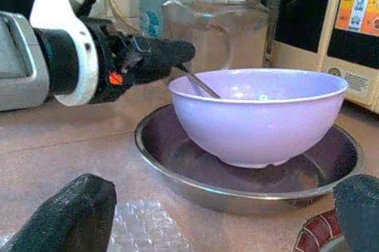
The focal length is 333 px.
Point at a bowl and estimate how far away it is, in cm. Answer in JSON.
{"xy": [258, 116], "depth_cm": 21.6}
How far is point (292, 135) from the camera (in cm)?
22.8
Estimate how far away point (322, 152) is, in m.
0.288
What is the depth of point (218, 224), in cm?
22.4
